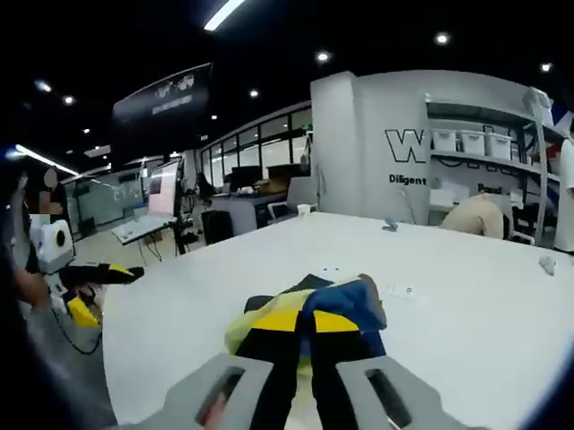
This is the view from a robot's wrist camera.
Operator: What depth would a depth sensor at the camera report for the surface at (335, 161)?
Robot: ~2.53m.
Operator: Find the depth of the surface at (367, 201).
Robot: ~2.63m.
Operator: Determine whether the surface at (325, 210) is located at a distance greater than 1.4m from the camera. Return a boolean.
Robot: True
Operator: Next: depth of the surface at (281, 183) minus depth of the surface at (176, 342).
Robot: ~2.27m.
